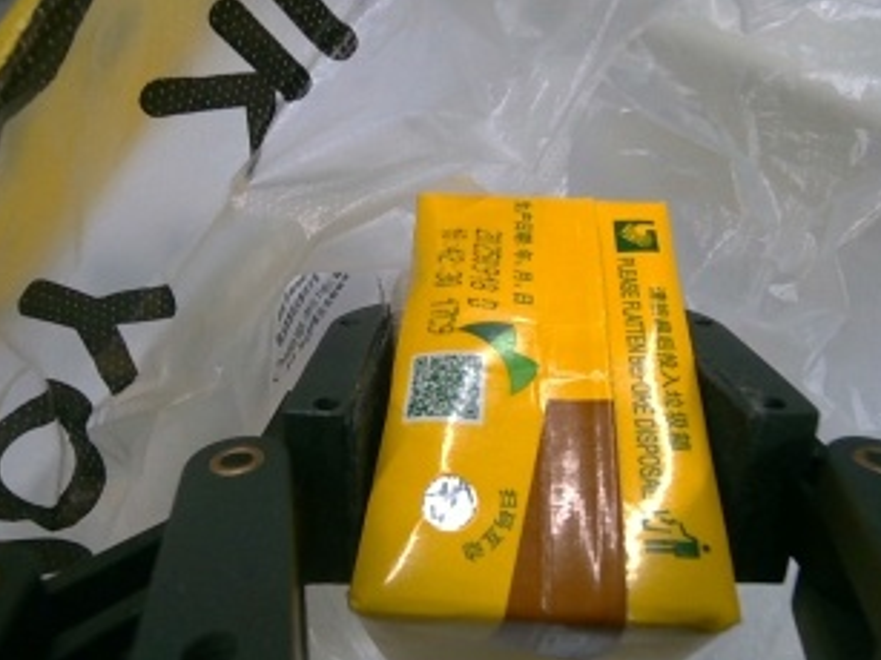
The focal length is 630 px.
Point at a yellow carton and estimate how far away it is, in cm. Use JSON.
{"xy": [543, 520], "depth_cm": 7.3}
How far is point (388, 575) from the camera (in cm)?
7.0
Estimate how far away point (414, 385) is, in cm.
8.4
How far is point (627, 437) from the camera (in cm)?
7.9
